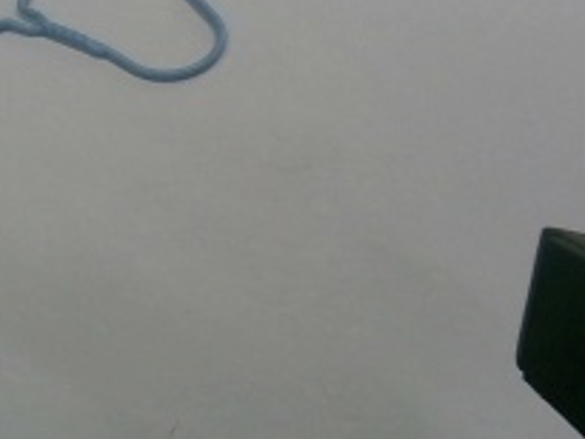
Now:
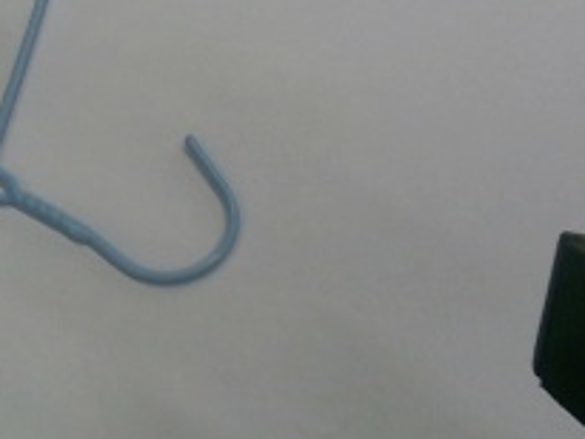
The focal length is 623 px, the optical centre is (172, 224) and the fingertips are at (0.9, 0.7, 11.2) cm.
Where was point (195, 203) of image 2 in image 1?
[192, 28]
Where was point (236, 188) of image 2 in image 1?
[225, 18]
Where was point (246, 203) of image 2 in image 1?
[233, 28]
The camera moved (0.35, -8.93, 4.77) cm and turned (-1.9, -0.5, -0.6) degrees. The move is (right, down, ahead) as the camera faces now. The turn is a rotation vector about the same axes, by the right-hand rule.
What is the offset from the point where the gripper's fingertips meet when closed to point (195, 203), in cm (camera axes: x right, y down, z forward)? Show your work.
Same point in image 1: (192, 28)
Lens distortion: small
Corrected for the turn = (192, 28) rotated by (1.9, 0.5, 0.6) degrees = (200, 5)
Disparity in y = 5 - 203 = -198 px
Pixels from centre = 5 - 224 = -219 px
Depth = (focal length · move down - pixels from centre · move ahead) / disparity = (623 · (-8.93) - (-219) · 4.77) / (-198) = (-5563.39 - (-1044.63)) / (-198) = -4518.76 / (-198) = 22.8 cm
Right of the camera = (x - centre x) · depth / focal length = (195 - 172) · 22.8 / 623 = 0.8 cm
Down from the camera = (y - centre y) · depth / focal length = (203 - 224) · 22.8 / 623 = -0.8 cm
Offset = (right, down, depth) - fingertips = (0.8, -0.8, 22.8) - (0.9, 0.7, 11.2) = (-0.1, -1.5, 11.6) cm
Between the fingers? no
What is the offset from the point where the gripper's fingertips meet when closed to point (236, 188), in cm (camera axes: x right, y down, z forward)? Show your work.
Same point in image 1: (225, 18)
Lens distortion: small
Corrected for the turn = (225, 18) rotated by (1.9, 0.5, 0.6) degrees = (233, -5)
Disparity in y = -5 - 188 = -193 px
Pixels from centre = -5 - 224 = -229 px
Depth = (focal length · move down - pixels from centre · move ahead) / disparity = (623 · (-8.93) - (-229) · 4.77) / (-193) = (-5563.39 - (-1092.33)) / (-193) = -4471.06 / (-193) = 23.2 cm
Right of the camera = (x - centre x) · depth / focal length = (236 - 172) · 23.2 / 623 = 2.4 cm
Down from the camera = (y - centre y) · depth / focal length = (188 - 224) · 23.2 / 623 = -1.3 cm
Offset = (right, down, depth) - fingertips = (2.4, -1.3, 23.2) - (0.9, 0.7, 11.2) = (1.5, -2.0, 12.0) cm
Between the fingers? no
